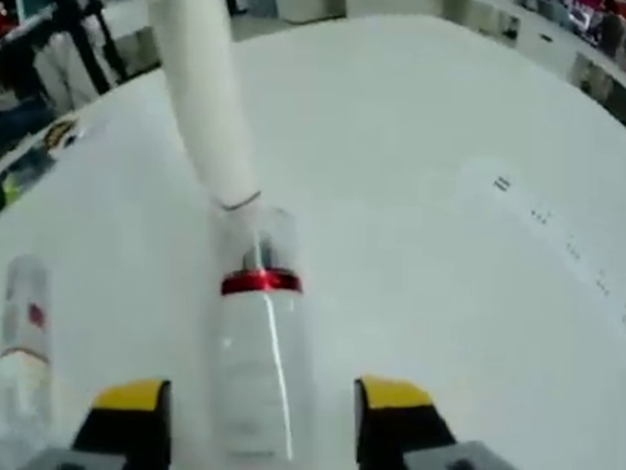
[request] What's the 3D distance the spot at pixel (x=477, y=110) to the spot at pixel (x=371, y=76) in meters?
[reply] 0.136
[request] Does the gap between the lens and the spot at pixel (x=148, y=235) exceed 0.4m? Yes or no?
[reply] no
[request] please estimate depth for the spot at pixel (x=371, y=76)
(Unit: meters)
[reply] 0.345
[request] What distance separates the spot at pixel (x=477, y=110) from the camera in meters?
[reply] 0.303
[request] Ranking the spot at pixel (x=309, y=92) and the spot at pixel (x=428, y=287) by distance from the camera, which comes out farther?
[reply] spot at pixel (x=309, y=92)
[request] Checking: how far is the spot at pixel (x=397, y=343) from the spot at pixel (x=428, y=287) in meters?
[reply] 0.039
